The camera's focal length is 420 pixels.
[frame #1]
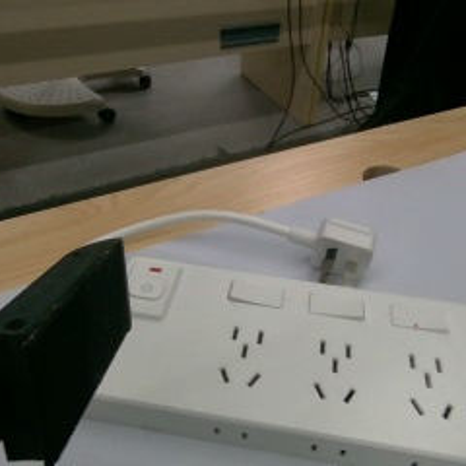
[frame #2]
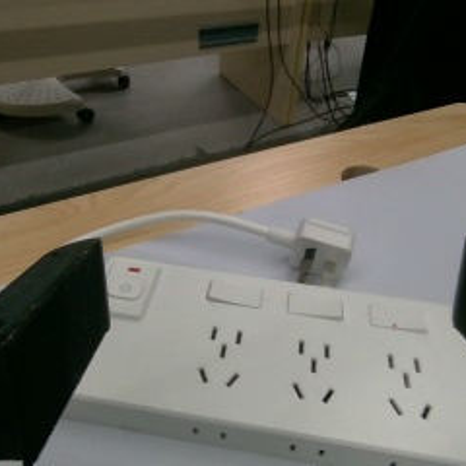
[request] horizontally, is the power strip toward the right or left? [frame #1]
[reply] right
